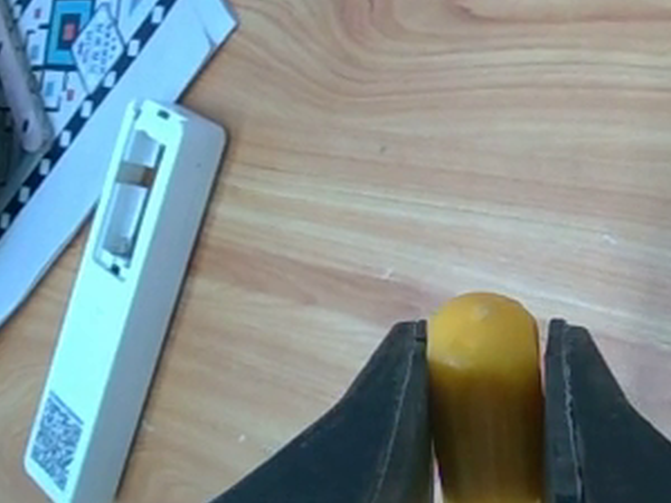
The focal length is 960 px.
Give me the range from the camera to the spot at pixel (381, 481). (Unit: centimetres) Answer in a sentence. The depth at the spot at pixel (381, 481) is 8.7 cm.
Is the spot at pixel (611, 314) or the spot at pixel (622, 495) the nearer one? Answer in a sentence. For the spot at pixel (611, 314) versus the spot at pixel (622, 495), closer to the camera is the spot at pixel (622, 495).
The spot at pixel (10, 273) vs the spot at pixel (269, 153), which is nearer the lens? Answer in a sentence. Of the two, the spot at pixel (10, 273) and the spot at pixel (269, 153), the one nearest the camera is the spot at pixel (269, 153).
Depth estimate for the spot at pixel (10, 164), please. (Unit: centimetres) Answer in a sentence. In camera coordinates, the spot at pixel (10, 164) has a depth of 44.7 cm.
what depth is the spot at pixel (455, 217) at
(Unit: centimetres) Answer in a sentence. The distance from the camera to the spot at pixel (455, 217) is 27.2 cm.
